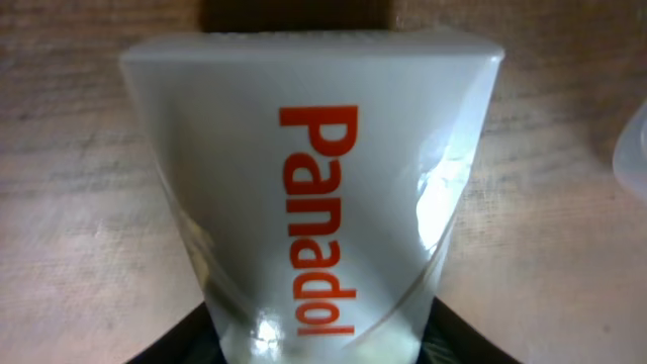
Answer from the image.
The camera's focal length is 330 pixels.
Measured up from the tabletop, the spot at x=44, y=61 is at 0.00 m.
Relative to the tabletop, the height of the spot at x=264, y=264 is 0.03 m.
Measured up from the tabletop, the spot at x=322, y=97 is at 0.03 m.
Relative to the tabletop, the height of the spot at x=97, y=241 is 0.00 m.
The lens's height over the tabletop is 0.07 m.
